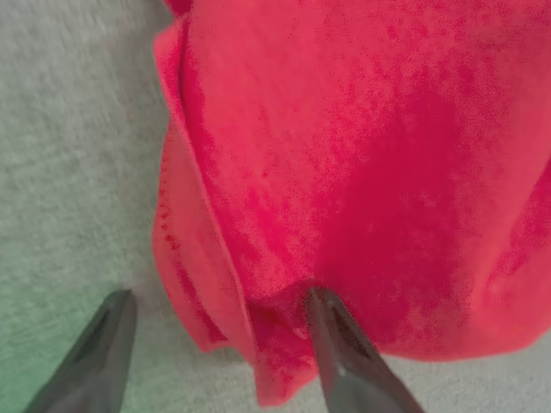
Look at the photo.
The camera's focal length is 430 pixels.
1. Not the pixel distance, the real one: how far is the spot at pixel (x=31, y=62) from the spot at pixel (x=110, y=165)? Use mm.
Roughly 28 mm.
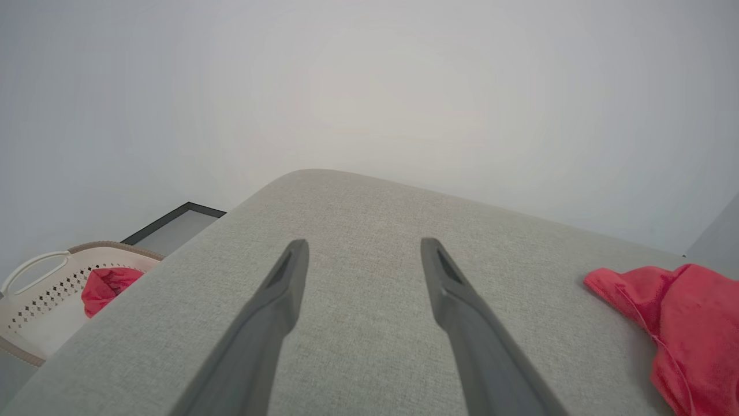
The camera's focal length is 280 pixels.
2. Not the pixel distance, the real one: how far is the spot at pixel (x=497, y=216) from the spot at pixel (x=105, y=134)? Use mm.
Roughly 836 mm.
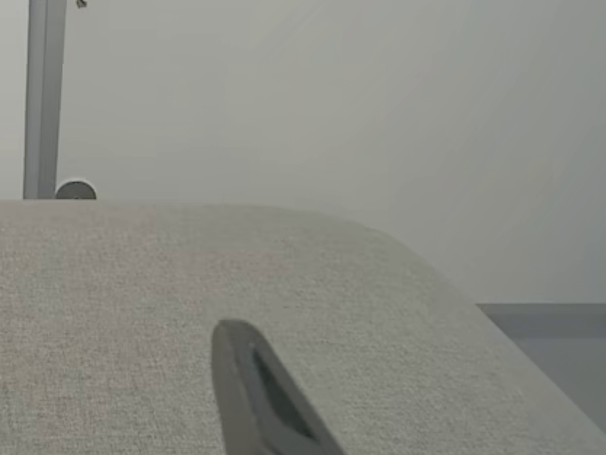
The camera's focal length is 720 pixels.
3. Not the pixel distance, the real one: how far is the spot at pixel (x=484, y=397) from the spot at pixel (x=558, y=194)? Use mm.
Roughly 667 mm.
